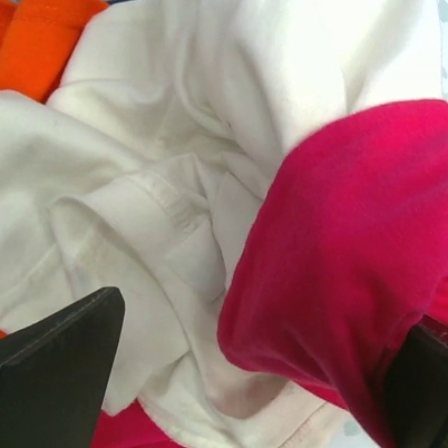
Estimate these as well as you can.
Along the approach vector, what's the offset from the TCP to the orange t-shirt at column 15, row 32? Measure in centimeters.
12.9 centimeters
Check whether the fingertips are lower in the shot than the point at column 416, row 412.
no
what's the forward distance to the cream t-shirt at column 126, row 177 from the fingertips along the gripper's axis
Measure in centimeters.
6.5 centimeters
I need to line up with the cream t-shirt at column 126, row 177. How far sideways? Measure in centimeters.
left: 5.4 centimeters
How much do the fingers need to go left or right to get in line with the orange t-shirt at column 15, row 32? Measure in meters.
left: 0.114 meters
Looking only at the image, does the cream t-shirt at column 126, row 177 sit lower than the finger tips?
no
